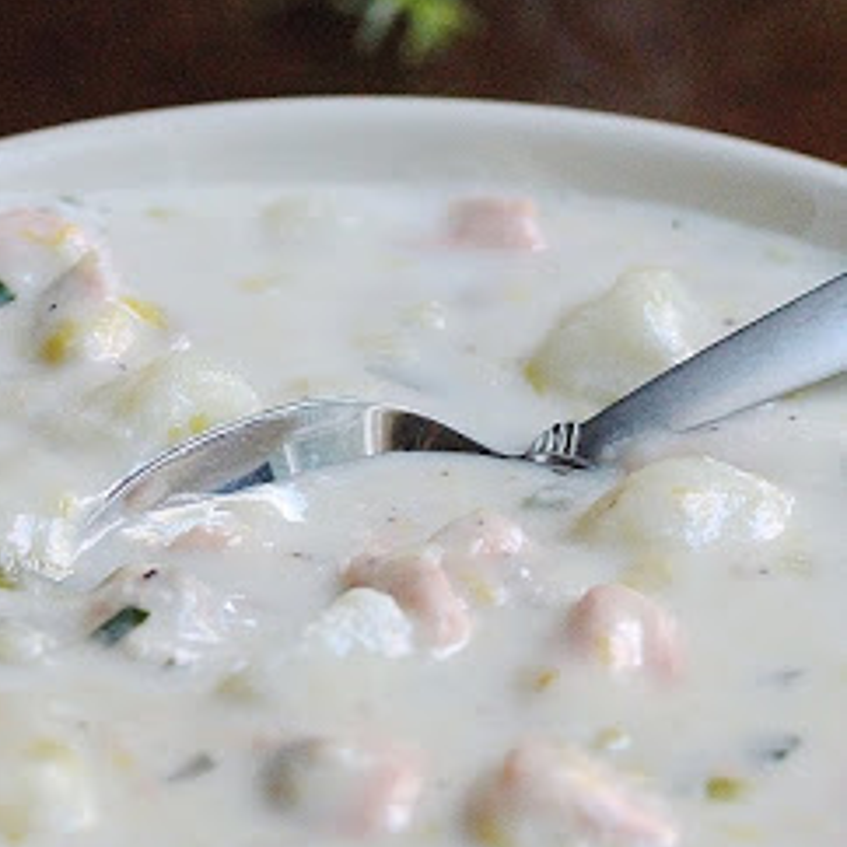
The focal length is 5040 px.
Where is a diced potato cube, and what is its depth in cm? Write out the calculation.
Location: (691, 505)
Opposite edges: (582, 519), (792, 502)
Span in pixels = sqrt((792 - 582)^2 + (519 - 502)^2) = 211 px
Actual span: about 2.2 cm
Depth = focal length * actual span / span in pixels = 5040 * 2.2 / 211 = 52.5 cm
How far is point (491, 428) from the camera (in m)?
0.551
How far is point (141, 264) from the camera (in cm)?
58.1
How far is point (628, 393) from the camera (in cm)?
55.2
